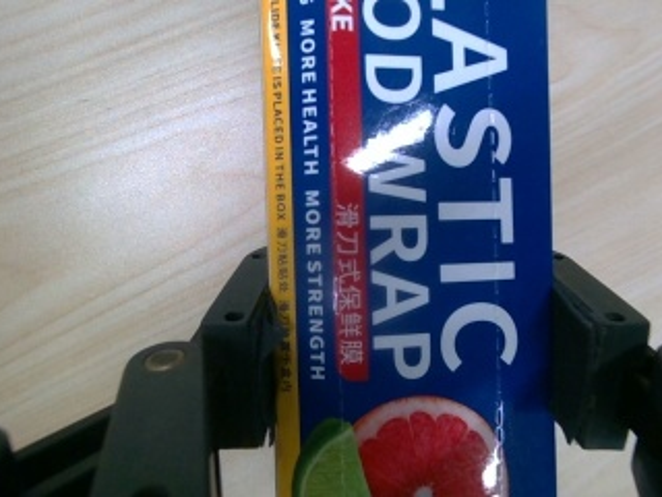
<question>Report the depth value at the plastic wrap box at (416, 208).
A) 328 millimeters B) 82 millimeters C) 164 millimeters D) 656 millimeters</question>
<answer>B) 82 millimeters</answer>
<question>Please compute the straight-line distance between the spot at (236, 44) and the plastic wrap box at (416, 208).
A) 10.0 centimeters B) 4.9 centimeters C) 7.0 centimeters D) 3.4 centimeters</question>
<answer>A) 10.0 centimeters</answer>
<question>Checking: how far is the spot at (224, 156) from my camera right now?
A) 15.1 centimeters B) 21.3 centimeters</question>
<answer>A) 15.1 centimeters</answer>
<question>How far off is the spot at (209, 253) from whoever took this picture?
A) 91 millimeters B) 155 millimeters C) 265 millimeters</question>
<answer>B) 155 millimeters</answer>
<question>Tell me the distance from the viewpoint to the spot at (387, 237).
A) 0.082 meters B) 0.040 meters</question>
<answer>A) 0.082 meters</answer>
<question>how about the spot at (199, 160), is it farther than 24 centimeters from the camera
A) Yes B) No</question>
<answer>B) No</answer>
